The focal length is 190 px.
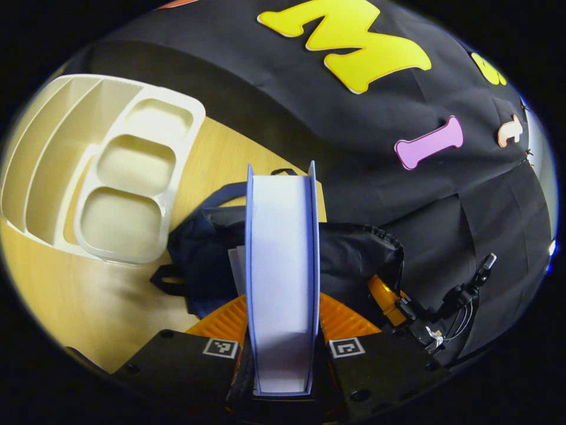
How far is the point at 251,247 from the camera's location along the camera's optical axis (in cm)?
10.0

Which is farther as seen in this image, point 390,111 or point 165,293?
point 390,111

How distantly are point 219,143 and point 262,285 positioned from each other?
0.447 metres

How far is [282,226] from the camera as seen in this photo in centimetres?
10.3

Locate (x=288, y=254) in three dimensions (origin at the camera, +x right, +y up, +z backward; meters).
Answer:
(0.003, -0.026, -0.099)

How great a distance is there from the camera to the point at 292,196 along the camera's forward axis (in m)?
0.107

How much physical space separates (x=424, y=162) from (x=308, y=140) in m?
0.431

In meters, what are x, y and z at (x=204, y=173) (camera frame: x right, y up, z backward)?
(-0.173, 0.097, -0.379)

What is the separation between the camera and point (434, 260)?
623 millimetres

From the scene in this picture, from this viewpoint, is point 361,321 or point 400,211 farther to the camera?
point 400,211

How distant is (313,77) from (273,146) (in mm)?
281

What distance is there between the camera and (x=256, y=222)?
10.3 cm

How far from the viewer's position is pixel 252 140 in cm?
52.1

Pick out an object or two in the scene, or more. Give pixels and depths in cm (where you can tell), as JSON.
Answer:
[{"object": "wooden table", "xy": [82, 295]}, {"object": "cream bookshelf", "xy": [105, 170]}, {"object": "schoolbag", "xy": [200, 260], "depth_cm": 27.8}]

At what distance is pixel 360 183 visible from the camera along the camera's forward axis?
70.1cm

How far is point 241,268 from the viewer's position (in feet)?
1.020

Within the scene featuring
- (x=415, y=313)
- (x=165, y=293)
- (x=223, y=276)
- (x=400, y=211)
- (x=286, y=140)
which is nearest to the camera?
(x=415, y=313)

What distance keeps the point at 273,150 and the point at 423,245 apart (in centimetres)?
74.6
